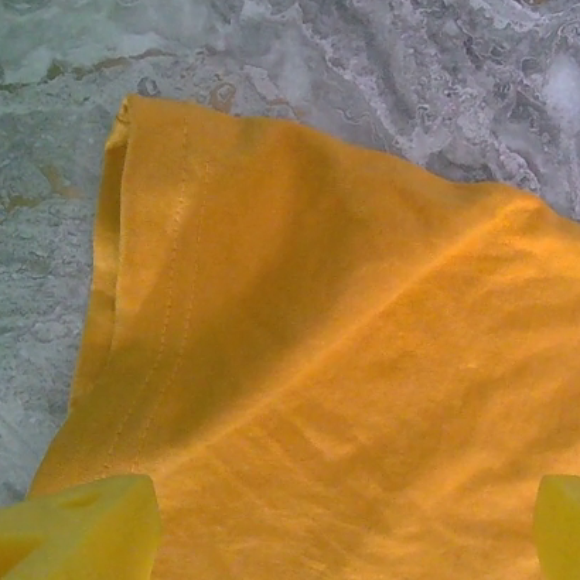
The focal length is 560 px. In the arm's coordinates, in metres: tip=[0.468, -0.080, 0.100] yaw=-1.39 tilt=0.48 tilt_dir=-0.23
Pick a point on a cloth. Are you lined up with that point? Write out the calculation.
Cloth: pixel (348, 350)
Where the gripper would land: (294, 412)
Error right in the image ≈ 0.017 m
Error up in the image ≈ 0.018 m
Image right, in the arm's axes = (cos(yaw), sin(yaw)) = (cos(-1.39), sin(-1.39)) = (0.180, -0.984)
Image up, in the arm's axes = (-sin(yaw), cos(yaw)) = (0.984, 0.180)
Move = error right × image right + error up × image up = 0.017 × (0.180, -0.984) + 0.018 × (0.984, 0.180) = (0.021, -0.013) m
Target = tip + move = (0.468, -0.080) + (0.021, -0.013) = (0.489, -0.093) m
Distance to move = √(0.021² + (-0.013)²) = 0.025 m
Lined up (within 0.02 m)? 0.025 ≥ 0.02, so no
